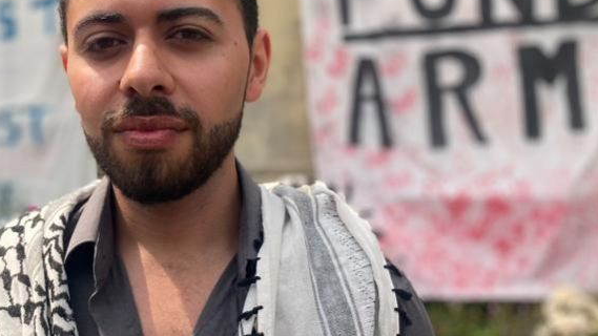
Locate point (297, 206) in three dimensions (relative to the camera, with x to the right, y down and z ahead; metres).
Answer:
(0.00, 0.06, 1.56)

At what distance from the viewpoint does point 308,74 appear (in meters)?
4.40

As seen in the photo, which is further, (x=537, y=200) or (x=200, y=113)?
(x=537, y=200)

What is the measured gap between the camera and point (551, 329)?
396 cm

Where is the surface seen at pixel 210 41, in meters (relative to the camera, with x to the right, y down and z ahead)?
(-0.13, -0.19, 1.34)

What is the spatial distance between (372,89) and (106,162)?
3.11 meters

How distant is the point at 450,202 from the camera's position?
430 cm

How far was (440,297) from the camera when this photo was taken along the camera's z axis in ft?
14.2

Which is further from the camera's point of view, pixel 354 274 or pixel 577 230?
pixel 577 230

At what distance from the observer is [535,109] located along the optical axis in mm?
4186

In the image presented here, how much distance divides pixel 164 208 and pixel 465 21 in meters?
3.06

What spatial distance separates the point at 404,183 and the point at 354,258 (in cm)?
292

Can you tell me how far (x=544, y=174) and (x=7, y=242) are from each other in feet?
10.3

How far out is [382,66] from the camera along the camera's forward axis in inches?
171

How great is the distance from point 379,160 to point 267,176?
56 cm

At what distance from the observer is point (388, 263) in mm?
1507

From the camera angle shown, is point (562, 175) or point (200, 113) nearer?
point (200, 113)

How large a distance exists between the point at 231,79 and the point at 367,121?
3057mm

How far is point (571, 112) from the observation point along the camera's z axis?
164 inches

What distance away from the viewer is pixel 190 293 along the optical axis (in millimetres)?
1417

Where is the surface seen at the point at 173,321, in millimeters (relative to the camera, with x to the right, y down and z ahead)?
(-190, 234, 1386)
